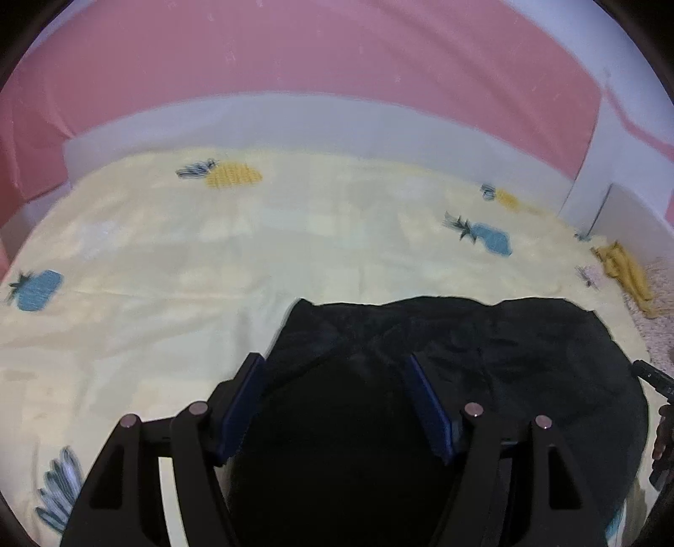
How far does the point at (303, 169) lie from the point of view of this shot? [millimeters] -> about 492 millimetres
How far is the point at (488, 158) to the point at (260, 104)? [millimeters] -> about 604 millimetres
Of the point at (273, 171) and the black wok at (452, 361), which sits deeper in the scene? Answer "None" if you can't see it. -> None
